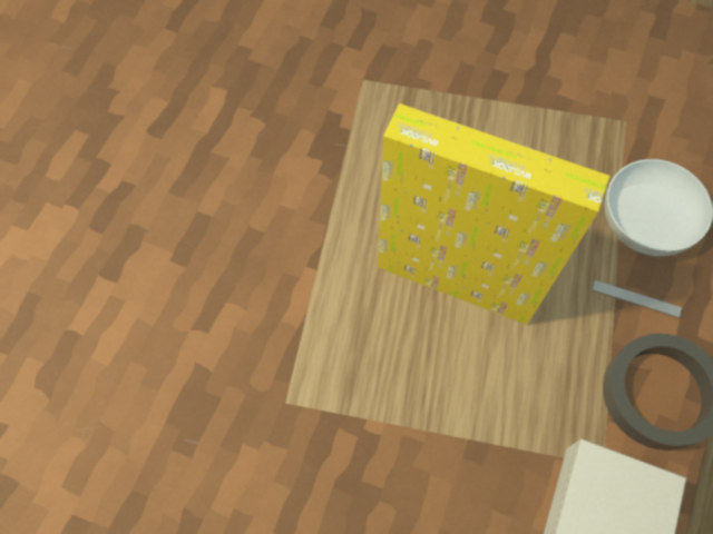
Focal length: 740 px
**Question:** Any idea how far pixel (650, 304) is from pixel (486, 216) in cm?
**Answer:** 25

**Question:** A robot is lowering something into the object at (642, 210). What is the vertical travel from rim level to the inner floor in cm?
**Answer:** 3

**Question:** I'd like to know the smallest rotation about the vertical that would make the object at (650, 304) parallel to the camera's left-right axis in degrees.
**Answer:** 20

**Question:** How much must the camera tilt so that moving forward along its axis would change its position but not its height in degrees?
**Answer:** 67

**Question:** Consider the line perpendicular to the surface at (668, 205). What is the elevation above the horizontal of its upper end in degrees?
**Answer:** 90

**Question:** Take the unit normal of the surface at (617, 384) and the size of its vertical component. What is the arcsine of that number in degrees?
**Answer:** 89

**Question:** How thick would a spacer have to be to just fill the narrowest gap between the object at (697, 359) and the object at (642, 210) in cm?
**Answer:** 8

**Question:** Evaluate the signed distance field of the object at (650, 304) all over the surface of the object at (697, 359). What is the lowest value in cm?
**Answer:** 3

